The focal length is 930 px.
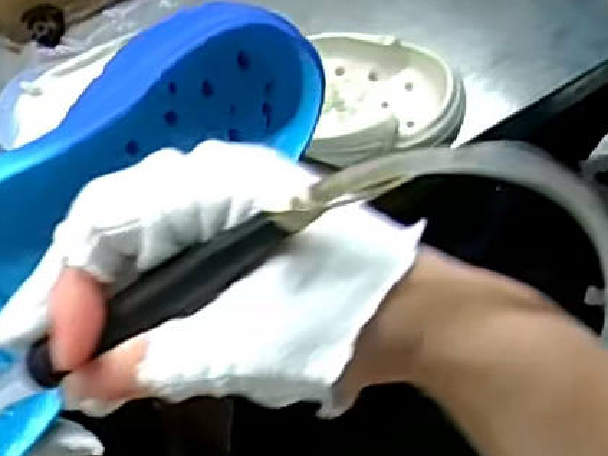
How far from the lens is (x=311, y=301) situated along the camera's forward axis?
249 mm

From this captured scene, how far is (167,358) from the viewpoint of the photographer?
252 millimetres

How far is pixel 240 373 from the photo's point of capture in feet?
0.798

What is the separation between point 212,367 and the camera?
0.809ft

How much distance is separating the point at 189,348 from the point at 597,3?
51.4 cm

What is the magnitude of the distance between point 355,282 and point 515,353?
0.163 ft

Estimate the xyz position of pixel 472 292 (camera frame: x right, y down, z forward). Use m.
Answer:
(0.047, 0.018, 0.259)

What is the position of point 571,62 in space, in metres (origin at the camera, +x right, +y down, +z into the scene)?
(0.181, -0.112, 0.634)

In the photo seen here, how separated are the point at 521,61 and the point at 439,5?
71mm

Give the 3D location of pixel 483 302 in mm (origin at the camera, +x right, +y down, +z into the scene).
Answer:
(50, 21, 260)

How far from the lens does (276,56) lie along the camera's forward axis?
15.51 inches

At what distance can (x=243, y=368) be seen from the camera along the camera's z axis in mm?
243

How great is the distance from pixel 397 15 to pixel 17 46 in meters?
0.260

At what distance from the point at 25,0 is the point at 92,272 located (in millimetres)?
391

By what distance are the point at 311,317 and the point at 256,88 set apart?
0.564ft

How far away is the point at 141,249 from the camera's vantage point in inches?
10.24

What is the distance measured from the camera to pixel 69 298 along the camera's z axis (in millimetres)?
263

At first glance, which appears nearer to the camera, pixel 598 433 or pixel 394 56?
pixel 598 433

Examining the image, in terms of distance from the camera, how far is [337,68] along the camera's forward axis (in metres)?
0.600
